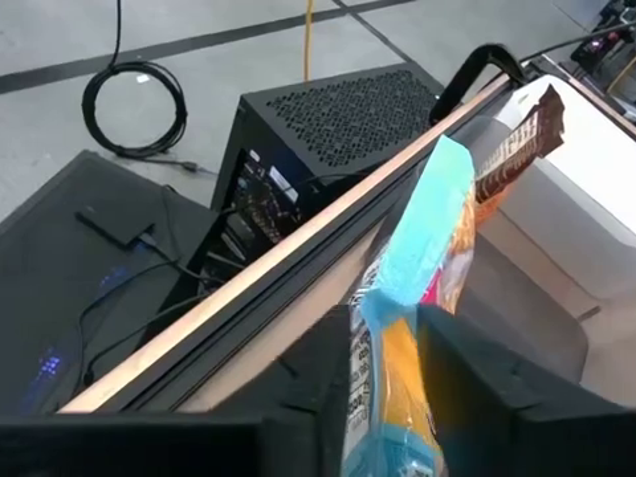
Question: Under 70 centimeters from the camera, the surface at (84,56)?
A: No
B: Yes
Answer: A

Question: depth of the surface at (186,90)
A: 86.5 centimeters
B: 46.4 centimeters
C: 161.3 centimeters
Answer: C

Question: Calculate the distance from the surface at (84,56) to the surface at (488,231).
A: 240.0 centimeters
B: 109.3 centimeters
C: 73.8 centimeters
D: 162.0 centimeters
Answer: D

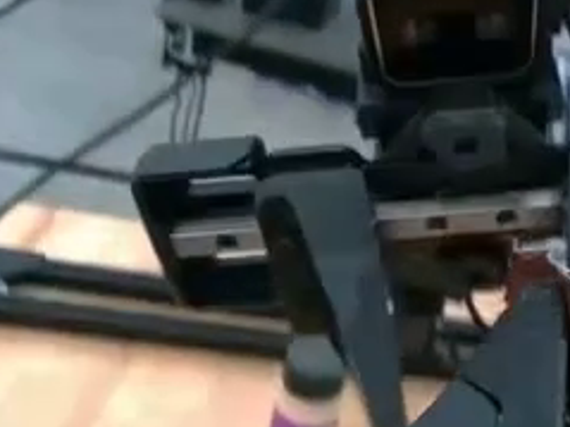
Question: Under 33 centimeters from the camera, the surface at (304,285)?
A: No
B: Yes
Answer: B

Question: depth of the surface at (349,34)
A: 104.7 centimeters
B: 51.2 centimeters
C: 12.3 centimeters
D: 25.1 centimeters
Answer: A

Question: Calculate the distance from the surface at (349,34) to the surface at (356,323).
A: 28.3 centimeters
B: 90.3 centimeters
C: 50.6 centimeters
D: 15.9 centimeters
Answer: B

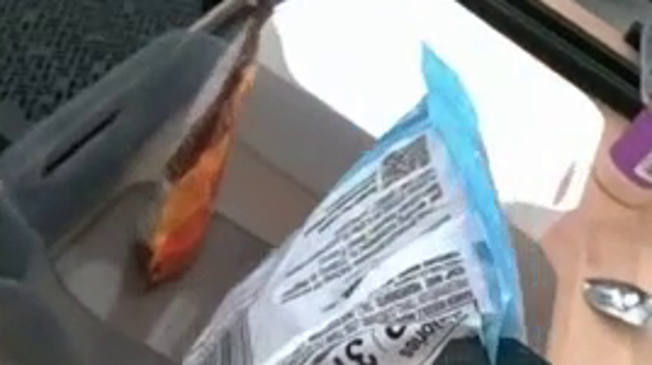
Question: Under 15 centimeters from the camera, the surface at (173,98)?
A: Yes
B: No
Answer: B

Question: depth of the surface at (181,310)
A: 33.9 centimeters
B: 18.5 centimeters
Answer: A

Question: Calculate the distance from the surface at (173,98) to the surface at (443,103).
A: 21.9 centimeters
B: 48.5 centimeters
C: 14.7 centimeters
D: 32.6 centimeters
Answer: A

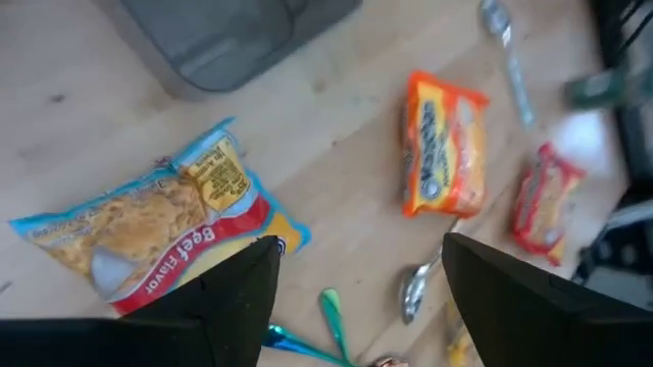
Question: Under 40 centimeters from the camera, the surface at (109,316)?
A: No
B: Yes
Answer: B

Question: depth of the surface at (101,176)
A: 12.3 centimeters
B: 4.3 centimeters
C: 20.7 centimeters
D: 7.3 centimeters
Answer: C

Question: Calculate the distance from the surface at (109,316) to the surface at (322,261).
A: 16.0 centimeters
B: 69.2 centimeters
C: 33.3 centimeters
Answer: A

